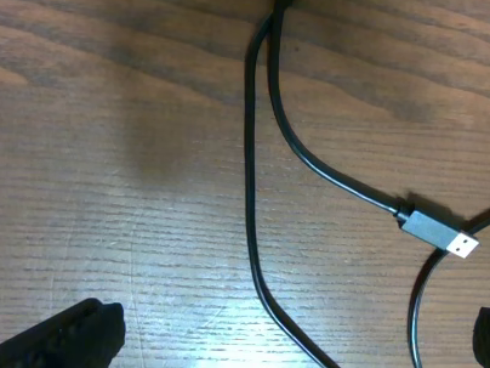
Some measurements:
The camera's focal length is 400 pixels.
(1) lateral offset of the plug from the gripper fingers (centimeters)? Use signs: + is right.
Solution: 7.2
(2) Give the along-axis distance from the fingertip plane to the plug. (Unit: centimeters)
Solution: 9.5
